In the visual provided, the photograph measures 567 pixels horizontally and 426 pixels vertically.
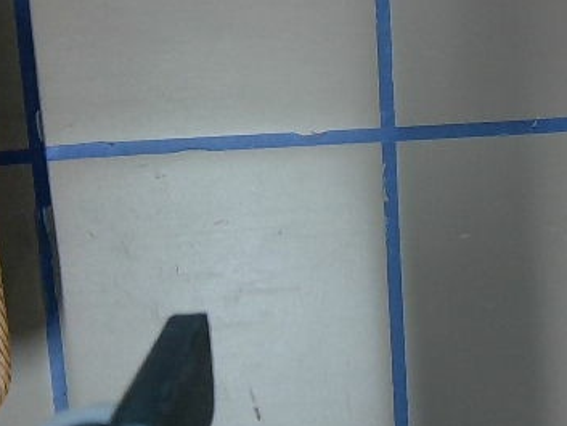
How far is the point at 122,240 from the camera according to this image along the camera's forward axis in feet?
1.775

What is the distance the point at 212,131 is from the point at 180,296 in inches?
4.67

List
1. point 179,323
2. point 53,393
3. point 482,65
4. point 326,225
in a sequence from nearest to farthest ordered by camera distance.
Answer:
point 179,323 → point 482,65 → point 326,225 → point 53,393

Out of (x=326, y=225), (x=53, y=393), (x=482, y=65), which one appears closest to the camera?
(x=482, y=65)

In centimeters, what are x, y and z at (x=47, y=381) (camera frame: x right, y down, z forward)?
(-16.4, 11.8, 56.7)

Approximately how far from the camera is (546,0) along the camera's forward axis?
0.479m

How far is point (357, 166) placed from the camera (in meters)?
0.514

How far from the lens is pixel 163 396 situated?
0.121 m

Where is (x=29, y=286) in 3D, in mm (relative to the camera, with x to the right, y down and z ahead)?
(-174, 50, 554)

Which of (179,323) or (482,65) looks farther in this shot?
(482,65)

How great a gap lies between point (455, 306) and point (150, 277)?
0.702 ft

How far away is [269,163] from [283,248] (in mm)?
60

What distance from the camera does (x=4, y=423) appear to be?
0.576 meters

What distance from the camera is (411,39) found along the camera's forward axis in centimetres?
49.3

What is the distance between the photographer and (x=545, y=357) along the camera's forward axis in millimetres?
527

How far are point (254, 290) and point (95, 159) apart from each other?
14.1 centimetres

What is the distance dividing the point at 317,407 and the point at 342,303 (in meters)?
0.079

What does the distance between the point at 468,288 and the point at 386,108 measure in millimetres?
139

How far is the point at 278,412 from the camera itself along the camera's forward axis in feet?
1.819

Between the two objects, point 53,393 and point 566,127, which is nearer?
point 566,127

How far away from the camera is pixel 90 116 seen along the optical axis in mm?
526

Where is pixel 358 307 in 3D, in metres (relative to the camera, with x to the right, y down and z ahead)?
(0.053, 0.066, 0.534)
